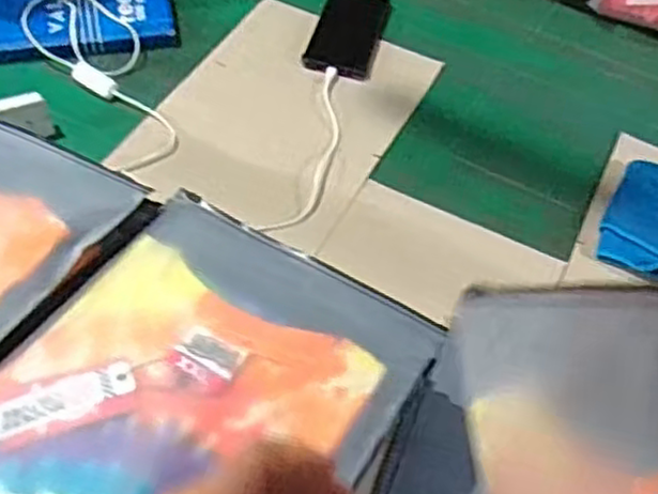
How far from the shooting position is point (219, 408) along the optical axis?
512mm

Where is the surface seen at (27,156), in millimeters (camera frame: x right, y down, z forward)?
(-245, -73, 629)

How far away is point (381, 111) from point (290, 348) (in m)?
0.426

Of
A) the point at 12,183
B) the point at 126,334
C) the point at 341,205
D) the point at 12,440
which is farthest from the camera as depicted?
the point at 341,205

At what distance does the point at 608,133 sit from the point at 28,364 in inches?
26.62

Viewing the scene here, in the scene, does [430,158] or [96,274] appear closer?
[96,274]

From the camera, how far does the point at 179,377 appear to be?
0.523 metres

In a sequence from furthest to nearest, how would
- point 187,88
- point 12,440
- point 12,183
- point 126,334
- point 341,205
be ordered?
point 187,88 → point 341,205 → point 12,183 → point 126,334 → point 12,440

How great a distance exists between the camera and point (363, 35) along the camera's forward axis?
955mm

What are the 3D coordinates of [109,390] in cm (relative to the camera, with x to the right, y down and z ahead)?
(-14.8, 9.7, 51.1)

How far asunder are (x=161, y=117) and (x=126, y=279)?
33.3 cm

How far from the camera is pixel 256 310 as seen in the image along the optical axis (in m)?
0.569

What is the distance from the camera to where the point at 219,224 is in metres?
0.635

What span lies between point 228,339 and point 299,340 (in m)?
0.051

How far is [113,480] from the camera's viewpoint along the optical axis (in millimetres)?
473

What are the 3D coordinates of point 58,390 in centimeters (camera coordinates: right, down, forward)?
(-18.1, 9.7, 50.9)

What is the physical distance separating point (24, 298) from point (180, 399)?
0.480ft

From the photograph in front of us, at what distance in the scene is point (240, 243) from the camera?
2.028 ft

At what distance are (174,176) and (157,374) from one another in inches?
13.44

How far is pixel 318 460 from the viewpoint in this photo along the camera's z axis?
0.345m

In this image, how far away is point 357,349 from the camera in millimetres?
555

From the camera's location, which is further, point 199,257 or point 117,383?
point 199,257

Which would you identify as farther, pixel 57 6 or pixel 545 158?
pixel 57 6
